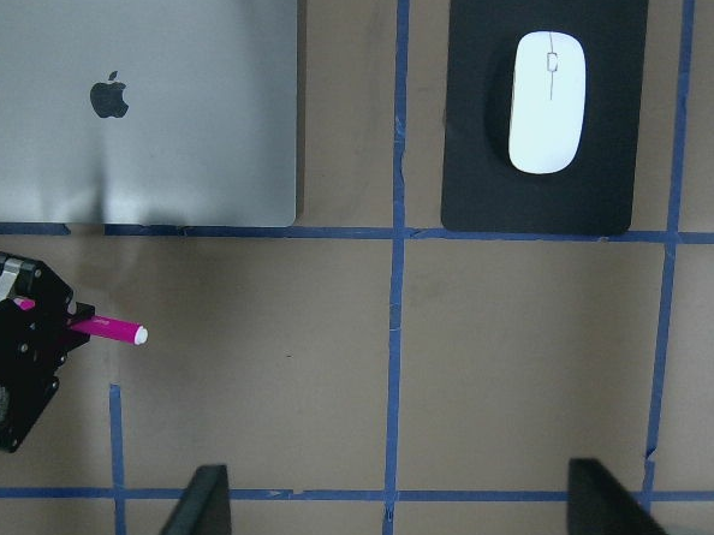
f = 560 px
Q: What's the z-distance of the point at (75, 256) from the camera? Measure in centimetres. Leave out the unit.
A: 48.0
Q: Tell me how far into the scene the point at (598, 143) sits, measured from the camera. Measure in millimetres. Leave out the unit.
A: 478
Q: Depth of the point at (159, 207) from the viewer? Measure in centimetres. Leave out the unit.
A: 47.0
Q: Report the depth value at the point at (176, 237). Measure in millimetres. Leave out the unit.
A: 480
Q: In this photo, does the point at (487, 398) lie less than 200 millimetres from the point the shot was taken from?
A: Nope
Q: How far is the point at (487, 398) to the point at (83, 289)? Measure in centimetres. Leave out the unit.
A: 36.9
